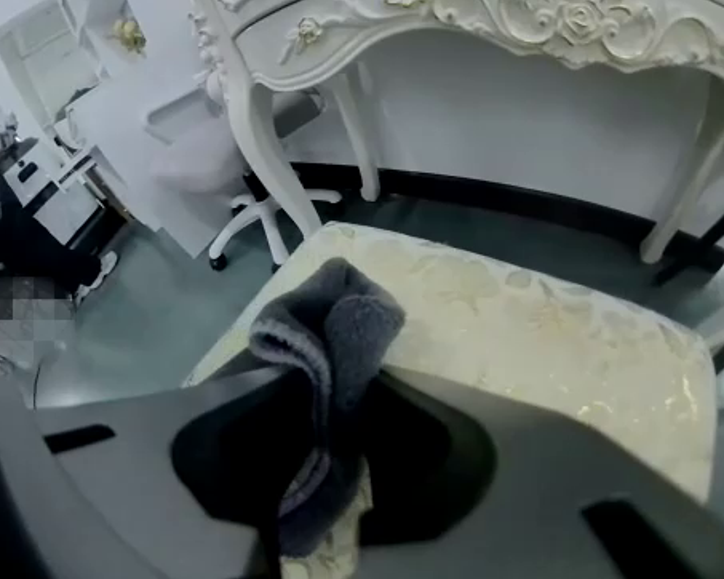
### For the point at (533, 259) and the cloth located at (325, 331), which is farther from the camera?
The point at (533, 259)

### For the point at (464, 312) and the point at (262, 69), which is farther from the camera?
The point at (262, 69)

### For the point at (358, 314) and the point at (250, 259), which is farther from the camera?
The point at (250, 259)

